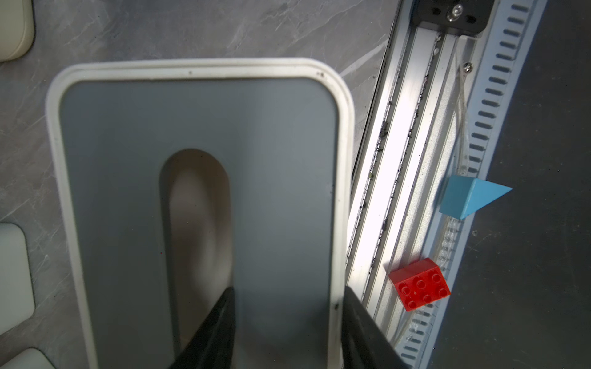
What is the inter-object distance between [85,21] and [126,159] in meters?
0.28

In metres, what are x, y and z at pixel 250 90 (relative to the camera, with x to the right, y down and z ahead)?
(-0.014, -0.030, 0.073)

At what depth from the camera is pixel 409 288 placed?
0.21 metres

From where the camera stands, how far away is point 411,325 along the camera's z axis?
0.24m

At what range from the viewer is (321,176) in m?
0.07

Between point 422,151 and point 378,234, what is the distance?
98 mm

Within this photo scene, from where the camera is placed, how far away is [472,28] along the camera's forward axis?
0.20m

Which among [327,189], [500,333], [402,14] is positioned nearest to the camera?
[327,189]

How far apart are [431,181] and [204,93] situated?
243mm

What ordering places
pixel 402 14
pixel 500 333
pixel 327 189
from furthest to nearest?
pixel 500 333 > pixel 402 14 > pixel 327 189

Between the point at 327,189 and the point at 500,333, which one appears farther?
the point at 500,333

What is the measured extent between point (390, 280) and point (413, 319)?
58 millimetres

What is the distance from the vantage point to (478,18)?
0.20 meters

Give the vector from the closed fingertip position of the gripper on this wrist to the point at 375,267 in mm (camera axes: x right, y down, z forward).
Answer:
(99, 42, 144)

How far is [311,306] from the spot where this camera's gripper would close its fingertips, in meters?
0.02

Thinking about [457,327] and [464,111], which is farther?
[457,327]

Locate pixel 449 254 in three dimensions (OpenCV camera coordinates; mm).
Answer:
(180, 77, 231)

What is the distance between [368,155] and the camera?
0.23 meters

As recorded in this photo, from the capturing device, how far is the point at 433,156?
0.22 meters

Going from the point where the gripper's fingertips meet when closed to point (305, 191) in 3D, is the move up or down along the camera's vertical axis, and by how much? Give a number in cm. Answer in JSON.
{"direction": "up", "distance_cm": 4.7}

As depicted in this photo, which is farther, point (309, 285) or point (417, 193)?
point (417, 193)

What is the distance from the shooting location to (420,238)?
9.16 inches

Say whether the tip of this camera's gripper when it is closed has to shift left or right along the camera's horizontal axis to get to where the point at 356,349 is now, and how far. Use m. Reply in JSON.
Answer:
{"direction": "right", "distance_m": 0.020}

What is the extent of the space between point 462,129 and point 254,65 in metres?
0.24

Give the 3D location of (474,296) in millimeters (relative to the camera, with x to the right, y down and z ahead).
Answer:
(211, 122, 234)

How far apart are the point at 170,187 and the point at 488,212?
302 millimetres

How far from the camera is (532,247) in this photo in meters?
0.23
